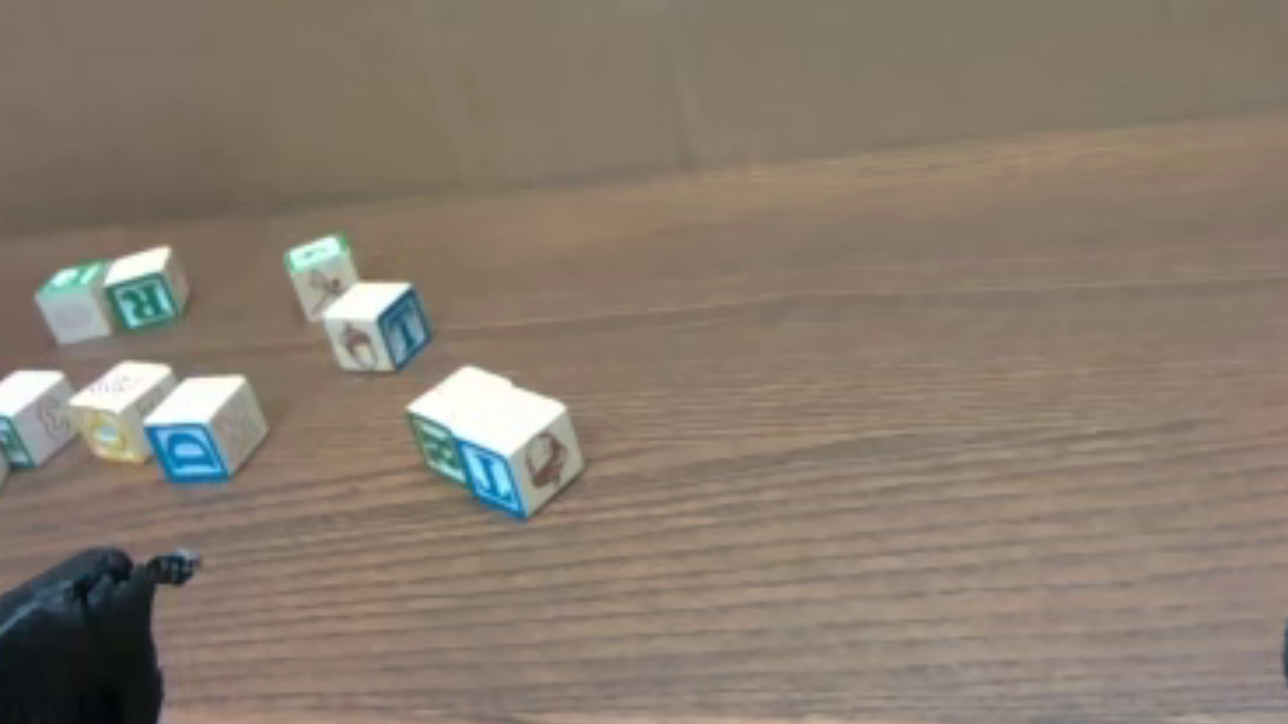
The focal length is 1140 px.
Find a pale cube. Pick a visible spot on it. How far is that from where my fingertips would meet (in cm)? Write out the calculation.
Where the fingertips would meet: at (747, 615), depth ≈ 9.5 cm
Pale cube: at (26, 414), depth ≈ 48.5 cm
Ahead = object depth - fingertip depth = 48.5 - 9.5 = 39.0 cm
Right of the fingertips ≈ -31.1 cm
Down from the fingertips ≈ 5.8 cm
Distance = √(ahead² + right² + down²) = √(39.0² + (-31.1)² + 5.8²) = 50.2 cm
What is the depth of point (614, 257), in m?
0.574
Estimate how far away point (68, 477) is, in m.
0.479
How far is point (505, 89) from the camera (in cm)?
66.1
